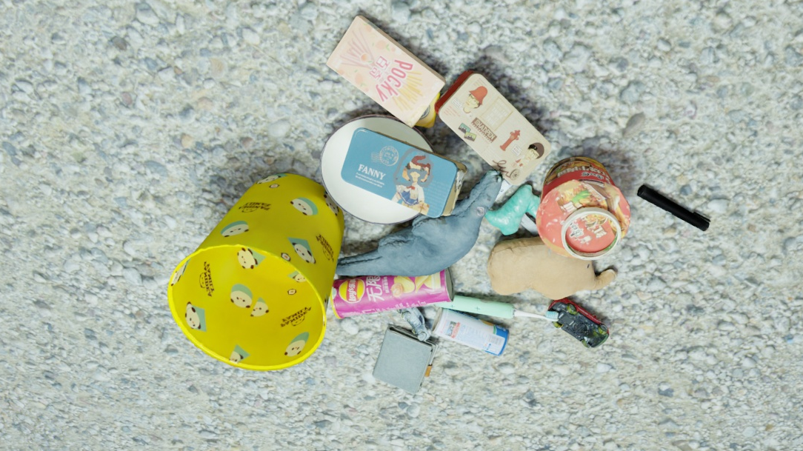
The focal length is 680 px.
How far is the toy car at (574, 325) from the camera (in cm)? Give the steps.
Opposite edges: (550, 303), (606, 340)
Actual size parallel to the image plane ≈ 11.9 cm
Size in the image = √((606 - 550)² + (340 - 303)²) = 67 px
Depth = focal length · actual size / size in the image = 680 · 11.9 / 67 = 120.8 cm
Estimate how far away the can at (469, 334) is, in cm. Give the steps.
Opposite edges: (438, 320), (507, 342)
Actual size parallel to the image plane ≈ 13.2 cm
Size in the image = √((507 - 438)² + (342 - 320)²) = 72 px
Depth = focal length · actual size / size in the image = 680 · 13.2 / 72 = 124.7 cm
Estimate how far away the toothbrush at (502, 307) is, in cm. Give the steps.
Opposite edges: (443, 301), (557, 321)
Actual size parallel to the image plane ≈ 20.5 cm
Size in the image = √((557 - 443)² + (321 - 301)²) = 116 px
Depth = focal length · actual size / size in the image = 680 · 20.5 / 116 = 120.2 cm
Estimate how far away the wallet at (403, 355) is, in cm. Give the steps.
Opposite edges: (408, 329), (389, 384)
Actual size parallel to the image plane ≈ 11.2 cm
Size in the image = √((408 - 389)² + (384 - 329)²) = 58 px
Depth = focal length · actual size / size in the image = 680 · 11.2 / 58 = 131.3 cm
